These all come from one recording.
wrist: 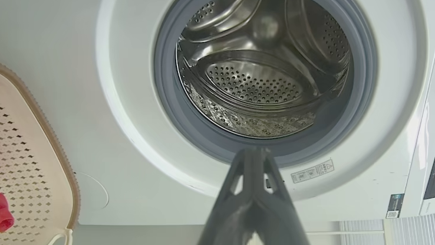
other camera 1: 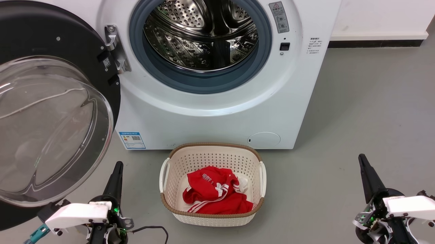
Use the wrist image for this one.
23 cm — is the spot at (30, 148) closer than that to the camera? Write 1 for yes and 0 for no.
0
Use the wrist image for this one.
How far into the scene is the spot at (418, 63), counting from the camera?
Around 38.5 cm.
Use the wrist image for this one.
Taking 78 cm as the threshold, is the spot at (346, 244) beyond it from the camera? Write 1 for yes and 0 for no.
1
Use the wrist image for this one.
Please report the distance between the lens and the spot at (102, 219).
Around 68.1 cm.
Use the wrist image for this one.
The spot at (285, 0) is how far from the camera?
Around 73.7 cm.
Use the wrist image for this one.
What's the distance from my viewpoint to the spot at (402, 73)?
Around 40.2 cm.
